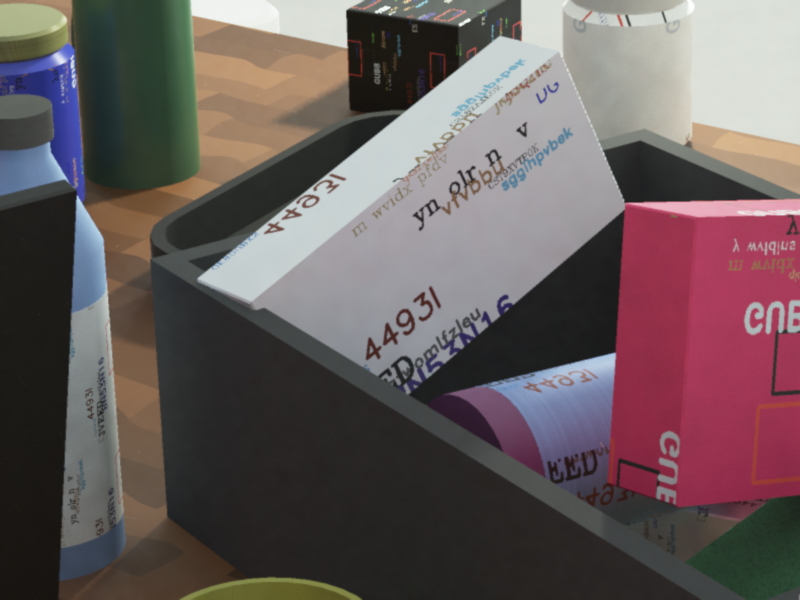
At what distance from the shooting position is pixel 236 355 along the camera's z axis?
110.3cm

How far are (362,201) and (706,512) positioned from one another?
0.186 m

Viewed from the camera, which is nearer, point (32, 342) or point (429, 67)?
point (32, 342)

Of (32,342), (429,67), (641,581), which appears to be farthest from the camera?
(429,67)

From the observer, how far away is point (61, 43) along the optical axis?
149.0 centimetres

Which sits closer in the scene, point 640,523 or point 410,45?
point 640,523

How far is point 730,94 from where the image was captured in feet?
12.134

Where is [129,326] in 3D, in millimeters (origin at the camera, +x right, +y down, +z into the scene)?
(-135, 13, 1386)

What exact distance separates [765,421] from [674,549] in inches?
6.55

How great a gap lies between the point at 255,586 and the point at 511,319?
30.5 cm

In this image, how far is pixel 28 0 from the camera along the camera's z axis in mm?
1909

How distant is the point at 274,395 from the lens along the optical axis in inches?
42.67

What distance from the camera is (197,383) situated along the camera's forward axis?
3.736 feet

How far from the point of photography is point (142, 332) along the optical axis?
1.378 m

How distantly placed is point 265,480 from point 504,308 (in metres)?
0.135

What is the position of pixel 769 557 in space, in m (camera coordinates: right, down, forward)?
(0.132, 0.092, 0.992)

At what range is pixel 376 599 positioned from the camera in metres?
1.054
